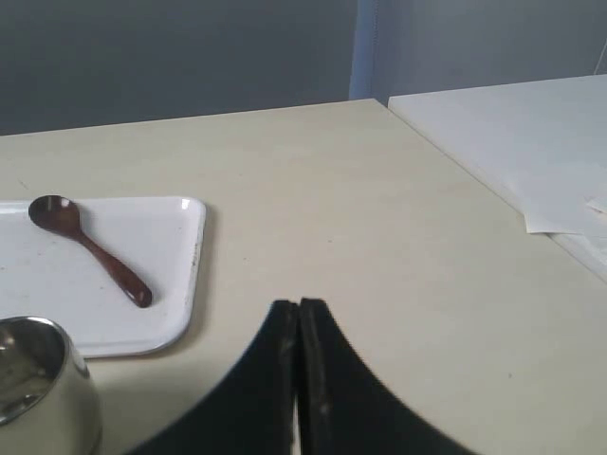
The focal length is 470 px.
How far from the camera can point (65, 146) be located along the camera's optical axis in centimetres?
57.9

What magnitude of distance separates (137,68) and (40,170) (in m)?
0.344

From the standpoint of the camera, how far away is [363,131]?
629 mm

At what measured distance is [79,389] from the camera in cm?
23.5

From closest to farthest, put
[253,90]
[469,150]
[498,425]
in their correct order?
1. [498,425]
2. [469,150]
3. [253,90]

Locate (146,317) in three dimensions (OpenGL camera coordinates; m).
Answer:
(-0.115, -0.081, -0.348)

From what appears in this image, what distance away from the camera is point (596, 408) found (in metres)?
0.295

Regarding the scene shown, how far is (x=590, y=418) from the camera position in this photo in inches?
11.42

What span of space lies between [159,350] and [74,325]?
0.228ft

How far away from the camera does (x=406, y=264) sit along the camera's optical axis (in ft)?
1.328

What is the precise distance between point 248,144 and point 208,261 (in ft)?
0.746

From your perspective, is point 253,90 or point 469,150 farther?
point 253,90

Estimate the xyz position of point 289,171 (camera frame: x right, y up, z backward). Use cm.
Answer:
(-1.4, 4.2, -53.7)

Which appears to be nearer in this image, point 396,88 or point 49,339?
point 49,339

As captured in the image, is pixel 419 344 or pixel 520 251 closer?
pixel 419 344

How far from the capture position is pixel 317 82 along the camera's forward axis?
97.7cm

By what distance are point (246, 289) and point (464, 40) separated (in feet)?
2.520

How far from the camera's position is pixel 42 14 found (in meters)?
0.719

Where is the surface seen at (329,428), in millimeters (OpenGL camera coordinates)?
(4, -30, -64)

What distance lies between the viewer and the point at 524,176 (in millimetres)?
520

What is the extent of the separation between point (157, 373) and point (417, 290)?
20.5 cm

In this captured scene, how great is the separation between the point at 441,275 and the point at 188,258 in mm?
215

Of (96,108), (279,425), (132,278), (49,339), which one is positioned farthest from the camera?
(96,108)
